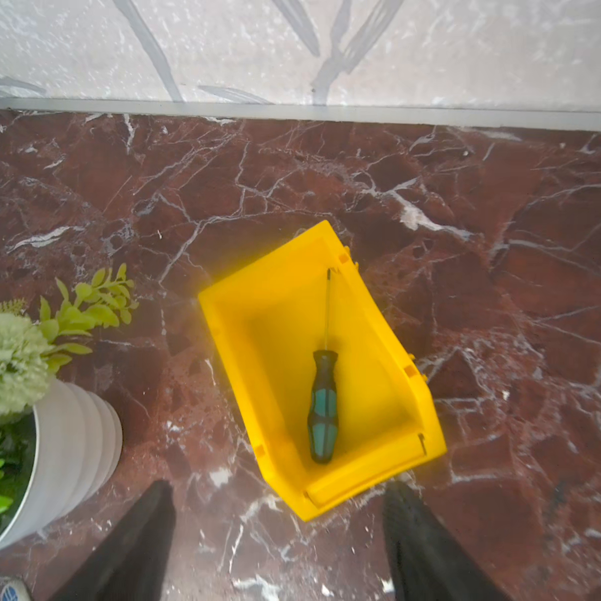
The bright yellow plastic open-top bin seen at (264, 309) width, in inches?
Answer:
around 4.6 in
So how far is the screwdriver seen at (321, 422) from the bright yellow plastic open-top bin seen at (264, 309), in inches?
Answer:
around 4.6 in
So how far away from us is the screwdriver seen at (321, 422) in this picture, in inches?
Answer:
around 10.8 in
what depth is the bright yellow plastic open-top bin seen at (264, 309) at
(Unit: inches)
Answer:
around 13.3 in
